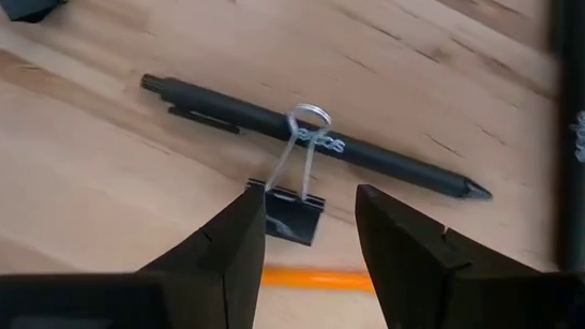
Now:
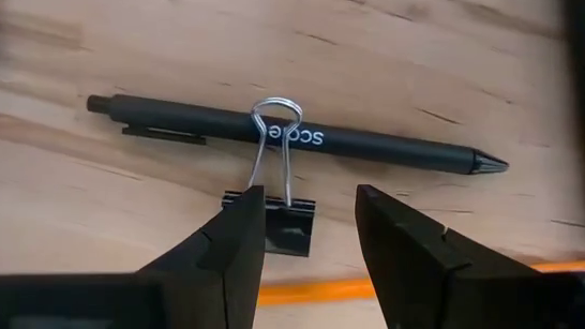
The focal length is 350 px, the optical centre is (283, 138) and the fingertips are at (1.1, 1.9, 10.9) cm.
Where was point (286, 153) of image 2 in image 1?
[310, 153]
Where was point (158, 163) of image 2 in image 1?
[192, 144]
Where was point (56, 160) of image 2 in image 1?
[98, 124]
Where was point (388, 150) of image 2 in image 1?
[395, 166]
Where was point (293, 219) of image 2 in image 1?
[304, 212]
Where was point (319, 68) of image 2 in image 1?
[351, 86]
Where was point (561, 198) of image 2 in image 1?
[531, 232]
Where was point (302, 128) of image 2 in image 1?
[327, 135]
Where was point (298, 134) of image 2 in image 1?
[322, 140]
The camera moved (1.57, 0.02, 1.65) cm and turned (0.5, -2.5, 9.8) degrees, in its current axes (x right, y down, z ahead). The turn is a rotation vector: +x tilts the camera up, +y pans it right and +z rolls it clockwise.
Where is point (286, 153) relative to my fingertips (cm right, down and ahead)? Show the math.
Match in image 1: (310, 153)
Lens distortion: small
Corrected for the turn = (310, 153) rotated by (-0.5, 2.5, -9.8) degrees = (328, 150)
Shift in x = 328 - 286 = 42 px
Pixels from centre = 328 - 283 = 45 px
Depth = (focal length * move right - pixels from centre * move ahead) / shift = (350 * 1.57 - 45 * 1.65) / 42 = (549.5 - 74.25) / 42 = 475.25 / 42 = 11.3 cm
Right of the camera = (x - centre x) * depth / focal length = (286 - 283) * 11.3 / 350 = 0.1 cm
Down from the camera = (y - centre y) * depth / focal length = (153 - 138) * 11.3 / 350 = 0.5 cm
Offset = (right, down, depth) - fingertips = (0.1, 0.5, 11.3) - (1.1, 1.9, 10.9) = (-1.0, -1.4, 0.4) cm
Between the fingers? maybe
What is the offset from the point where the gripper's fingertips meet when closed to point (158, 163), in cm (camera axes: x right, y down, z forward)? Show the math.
Match in image 1: (192, 144)
Lens distortion: small
Corrected for the turn = (192, 144) rotated by (-0.5, 2.5, -9.8) degrees = (211, 161)
Shift in x = 211 - 158 = 53 px
Pixels from centre = 211 - 283 = -72 px
Depth = (focal length * move right - pixels from centre * move ahead) / shift = (350 * 1.57 - (-72) * 1.65) / 53 = (549.5 - (-118.8)) / 53 = 668.3 / 53 = 12.6 cm
Right of the camera = (x - centre x) * depth / focal length = (158 - 283) * 12.6 / 350 = -4.5 cm
Down from the camera = (y - centre y) * depth / focal length = (163 - 138) * 12.6 / 350 = 0.9 cm
Offset = (right, down, depth) - fingertips = (-4.5, 0.9, 12.6) - (1.1, 1.9, 10.9) = (-5.6, -1.0, 1.7) cm
Between the fingers? no
